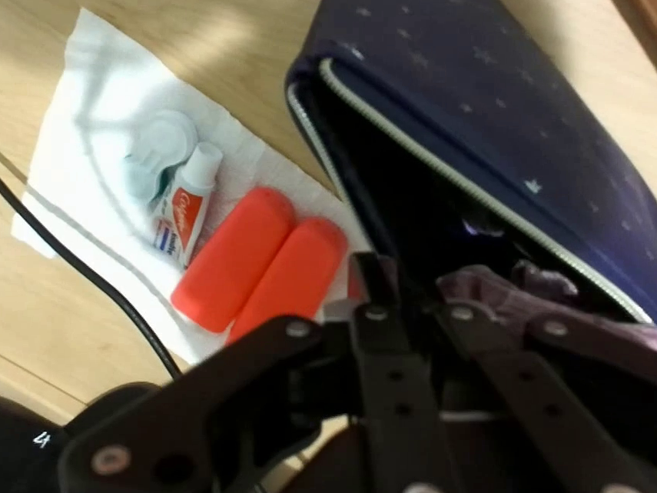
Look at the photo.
So how far away from us is pixel (x=324, y=298) in this picture?
(a) 0.348 m
(b) 0.652 m
a

Along the optical axis, what's the offset from pixel (x=624, y=138) to pixel (x=125, y=144)?
(a) 0.124 m
(b) 0.039 m
(c) 0.070 m
c

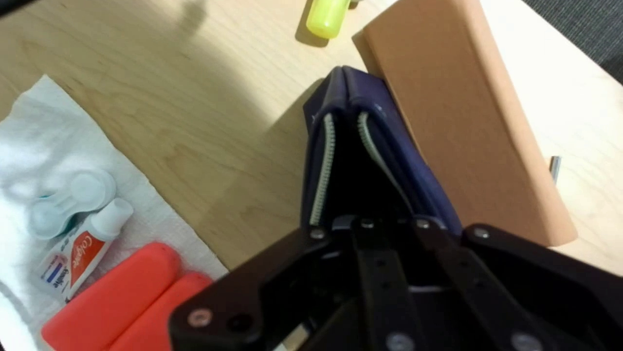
So how far away from us is pixel (x=567, y=336) in this picture?
(a) 0.021 m
(b) 0.042 m
(c) 0.086 m
c

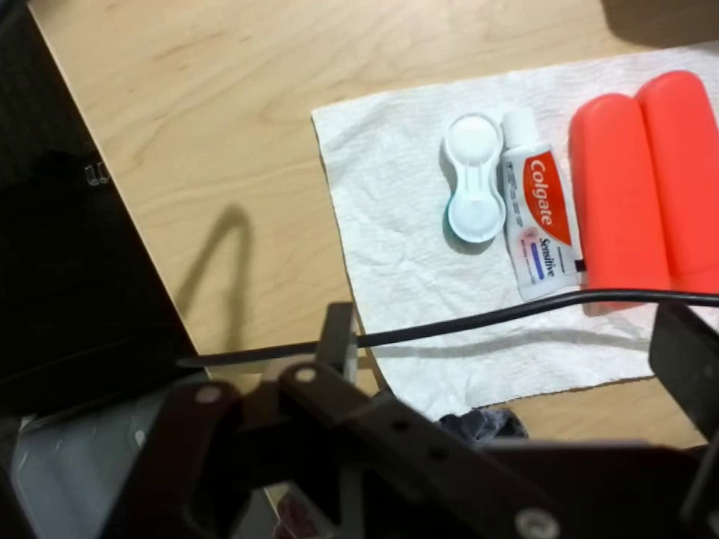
So how far away from us is the white cloth @ (x=408, y=300) in this picture?
(a) 0.295 m
(b) 0.142 m
a

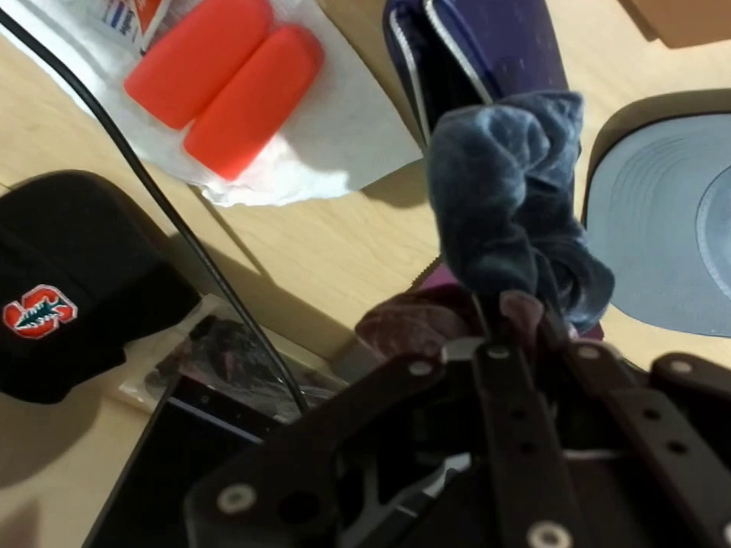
So how far away from us is the dark grey velvet scrunchie @ (x=482, y=191) in this picture?
(a) 0.048 m
(b) 0.087 m
(c) 0.157 m
c

